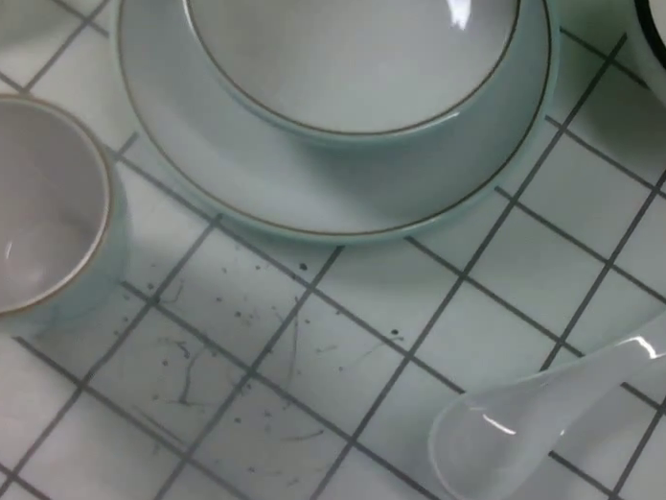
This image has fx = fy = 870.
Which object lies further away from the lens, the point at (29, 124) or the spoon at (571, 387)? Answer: The spoon at (571, 387).
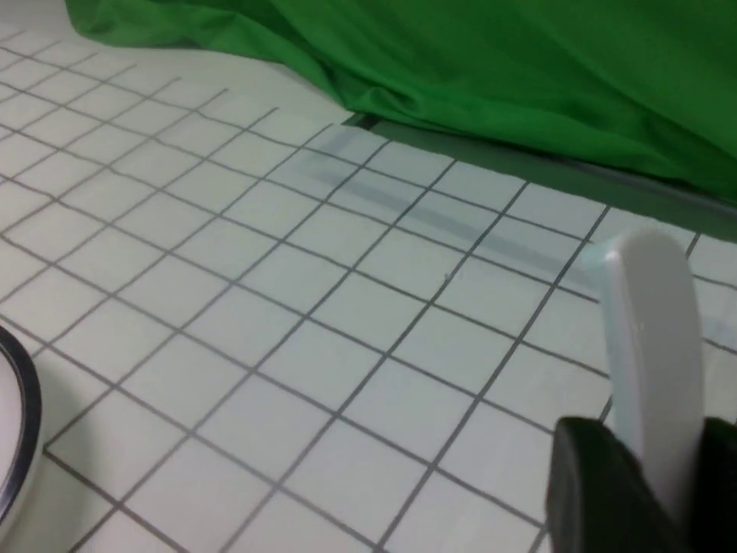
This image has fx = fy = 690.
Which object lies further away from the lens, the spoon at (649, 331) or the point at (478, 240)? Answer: The point at (478, 240).
